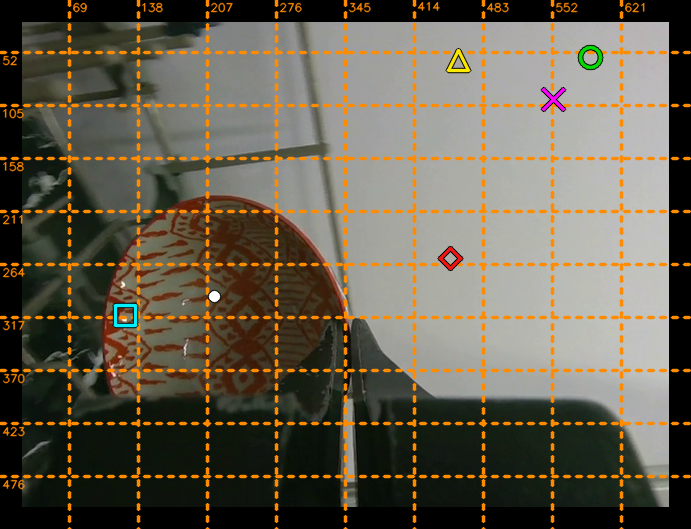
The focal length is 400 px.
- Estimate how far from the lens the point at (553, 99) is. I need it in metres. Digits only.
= 0.213
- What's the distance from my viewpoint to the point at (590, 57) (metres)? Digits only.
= 0.199
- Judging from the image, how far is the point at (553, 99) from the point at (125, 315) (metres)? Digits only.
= 0.243
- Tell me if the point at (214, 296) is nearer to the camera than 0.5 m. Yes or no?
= yes
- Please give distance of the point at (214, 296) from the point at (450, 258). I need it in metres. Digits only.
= 0.175
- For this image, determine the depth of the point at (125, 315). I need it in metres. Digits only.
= 0.177
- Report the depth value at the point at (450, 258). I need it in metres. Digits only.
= 0.294
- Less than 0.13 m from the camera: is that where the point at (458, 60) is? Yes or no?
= no
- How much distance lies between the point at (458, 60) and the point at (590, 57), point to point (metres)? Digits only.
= 0.067
